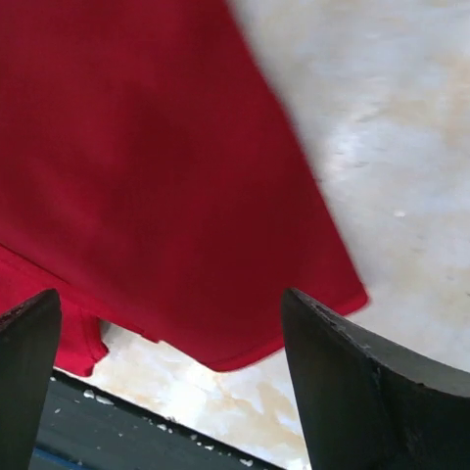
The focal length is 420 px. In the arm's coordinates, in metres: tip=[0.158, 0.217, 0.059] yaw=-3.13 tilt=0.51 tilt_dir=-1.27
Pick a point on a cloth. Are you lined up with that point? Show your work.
Cloth: at (26, 146)
Going straight down, the gripper lands at: (187, 248)
Offset right in the image ≈ -0.067 m
Offset up in the image ≈ 0.044 m
Image right, in the arm's axes = (cos(yaw), sin(yaw)) = (cos(-3.13), sin(-3.13)) = (-1.000, -0.012)
Image up, in the arm's axes = (-sin(yaw), cos(yaw)) = (0.012, -1.000)
Move = offset right · image right + offset up · image up = -0.067 · (-1.000, -0.012) + 0.044 · (0.012, -1.000) = (0.068, -0.043) m
New position = tip + move = (0.158, 0.217) + (0.068, -0.043) = (0.226, 0.174) m
Distance to move = √(0.068² + (-0.043)²) = 0.080 m
Lined up (within 0.02 m)? 0.080 ≥ 0.02, so no
